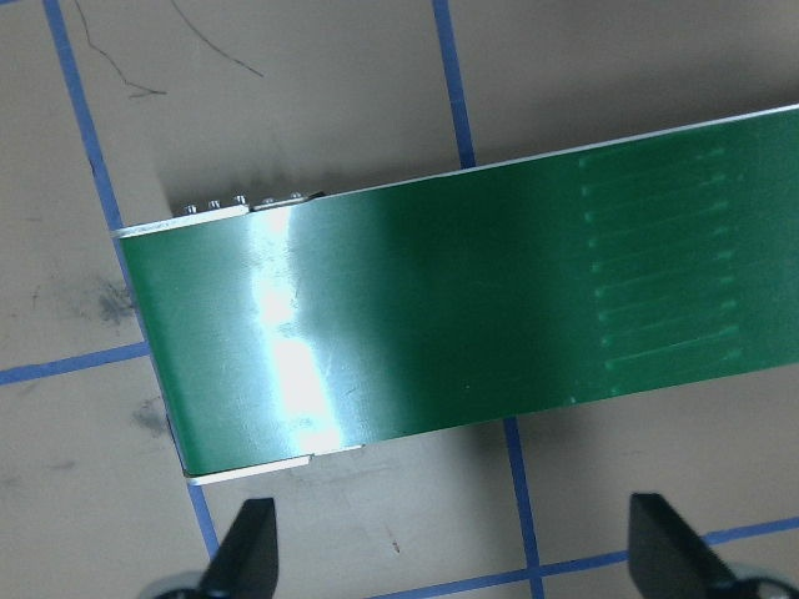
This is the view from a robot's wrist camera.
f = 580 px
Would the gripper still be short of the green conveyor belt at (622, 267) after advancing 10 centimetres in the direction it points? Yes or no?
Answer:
Yes
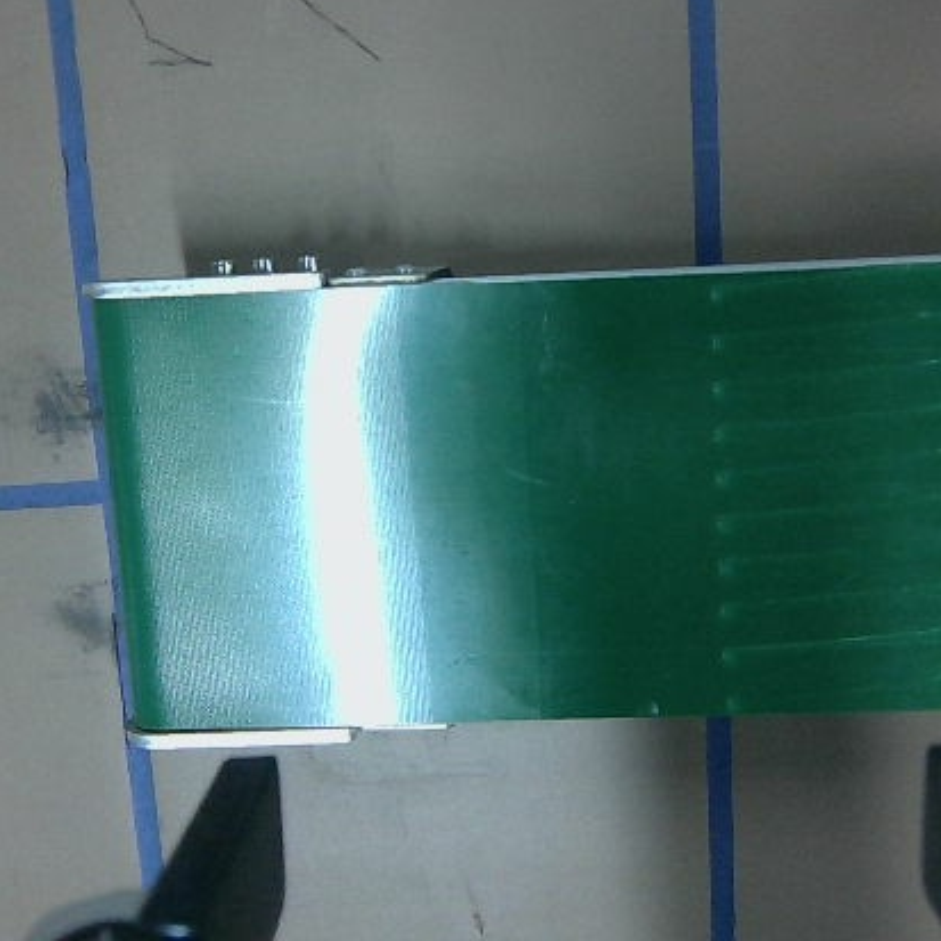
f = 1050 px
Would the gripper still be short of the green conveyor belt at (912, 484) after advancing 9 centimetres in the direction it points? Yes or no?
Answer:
Yes
